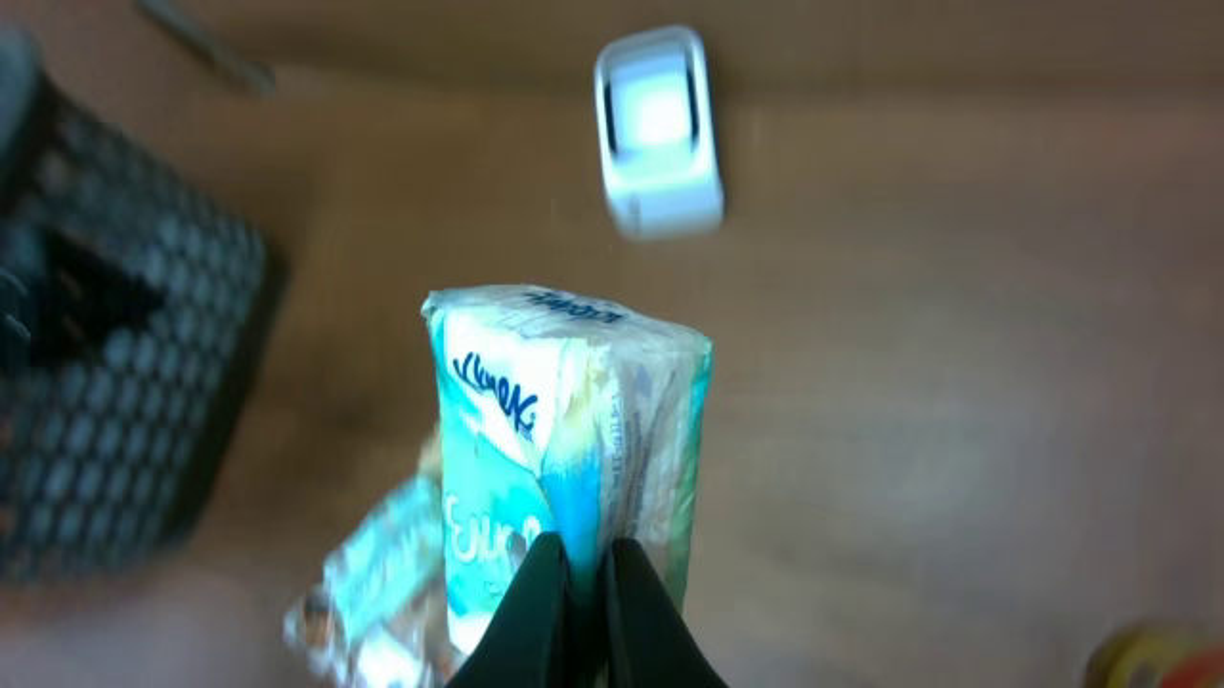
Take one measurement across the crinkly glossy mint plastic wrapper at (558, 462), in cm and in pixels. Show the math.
Physical size ≈ 4.9 cm
Endpoints: (444, 472), (699, 451)
Apparent size = √((699 − 444)² + (472 − 451)²) = 256 px
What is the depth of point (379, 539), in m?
0.459
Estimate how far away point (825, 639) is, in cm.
39.7
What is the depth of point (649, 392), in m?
0.096
